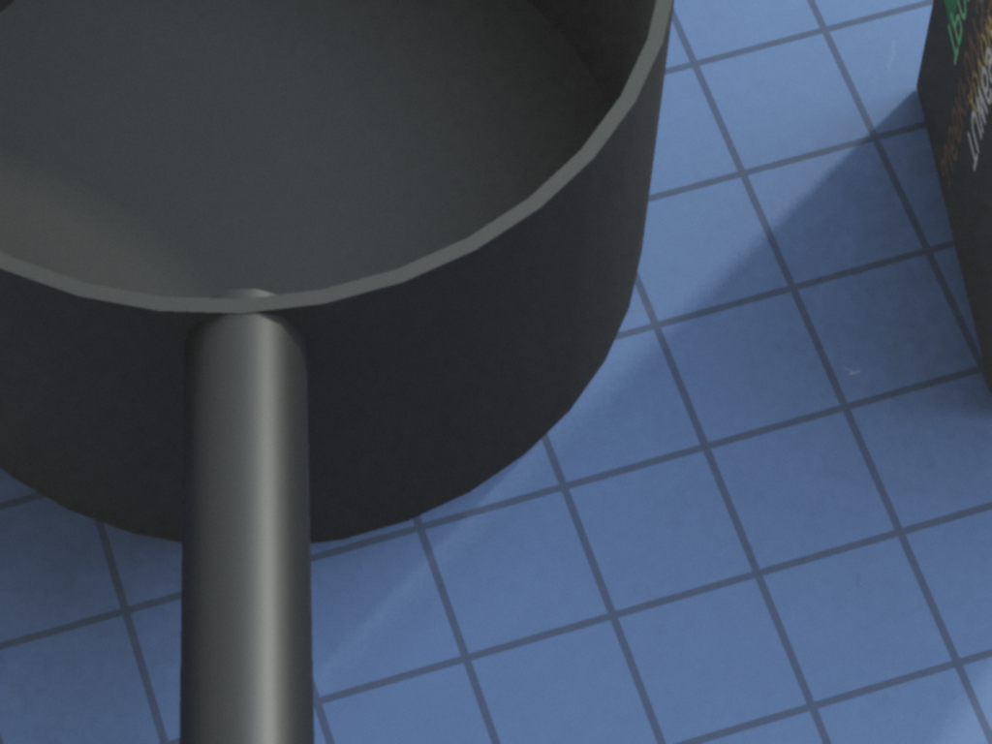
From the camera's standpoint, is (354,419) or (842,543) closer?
(354,419)

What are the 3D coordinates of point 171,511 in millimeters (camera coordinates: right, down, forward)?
(-65, 28, 645)

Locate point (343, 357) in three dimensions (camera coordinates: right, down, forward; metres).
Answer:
(-0.028, -0.003, 0.593)

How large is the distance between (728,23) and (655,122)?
94mm

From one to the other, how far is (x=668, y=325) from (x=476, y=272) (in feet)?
0.345

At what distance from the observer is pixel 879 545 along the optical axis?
657 millimetres

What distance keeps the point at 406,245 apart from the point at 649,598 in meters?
0.097

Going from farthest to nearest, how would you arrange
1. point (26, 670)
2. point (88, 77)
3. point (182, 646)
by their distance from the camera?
point (88, 77) → point (26, 670) → point (182, 646)

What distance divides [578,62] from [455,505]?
11.3 cm

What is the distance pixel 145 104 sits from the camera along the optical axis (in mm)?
708

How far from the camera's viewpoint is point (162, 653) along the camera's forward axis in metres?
0.644

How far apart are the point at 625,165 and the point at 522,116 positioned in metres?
0.096

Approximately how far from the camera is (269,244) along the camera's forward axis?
0.689 meters

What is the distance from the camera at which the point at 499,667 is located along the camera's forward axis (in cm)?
64.3

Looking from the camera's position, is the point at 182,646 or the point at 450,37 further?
the point at 450,37

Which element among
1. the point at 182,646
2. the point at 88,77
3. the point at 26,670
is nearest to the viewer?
the point at 182,646

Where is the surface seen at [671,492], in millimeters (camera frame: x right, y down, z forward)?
(36, 25, 663)

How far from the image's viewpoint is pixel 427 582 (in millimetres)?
652

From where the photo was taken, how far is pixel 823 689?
64.1 centimetres

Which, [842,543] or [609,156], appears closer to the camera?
[609,156]

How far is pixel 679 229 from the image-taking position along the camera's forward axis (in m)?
0.697

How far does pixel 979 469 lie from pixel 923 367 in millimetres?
26

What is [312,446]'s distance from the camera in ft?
2.035
